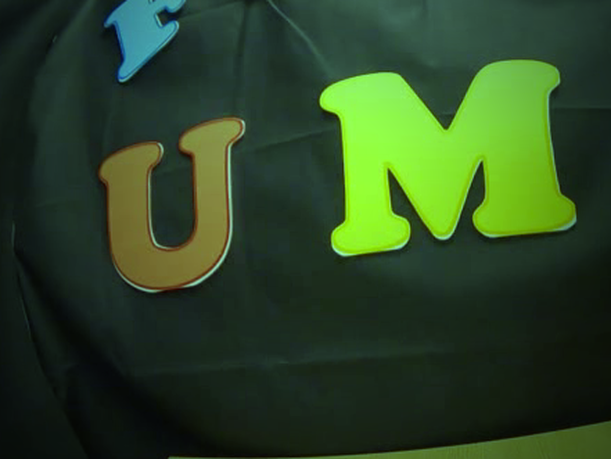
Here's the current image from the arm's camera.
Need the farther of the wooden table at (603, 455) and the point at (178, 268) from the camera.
As for the wooden table at (603, 455) and the point at (178, 268), the farther away is the point at (178, 268).
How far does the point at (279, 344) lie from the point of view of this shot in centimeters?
From the viewpoint of this photo, the point at (279, 344) is 66.1 cm away.
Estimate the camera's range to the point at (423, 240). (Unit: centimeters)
The camera sees the point at (423, 240) at a depth of 59.9 cm.
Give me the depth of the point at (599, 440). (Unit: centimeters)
The point at (599, 440) sits 45.6 cm from the camera.
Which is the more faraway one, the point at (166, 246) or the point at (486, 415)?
For the point at (166, 246) versus the point at (486, 415), the deeper object is the point at (166, 246).
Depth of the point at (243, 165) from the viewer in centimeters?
Looking through the camera, the point at (243, 165) is about 69.9 cm away.
